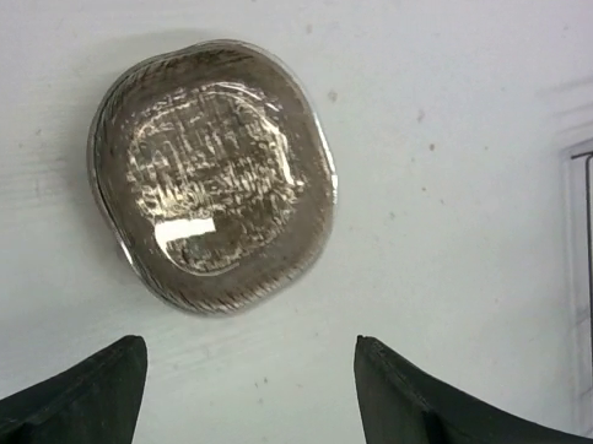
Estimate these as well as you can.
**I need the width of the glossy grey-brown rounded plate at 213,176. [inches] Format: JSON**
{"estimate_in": 5.6}

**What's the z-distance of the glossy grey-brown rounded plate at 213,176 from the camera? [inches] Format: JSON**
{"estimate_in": 11.2}

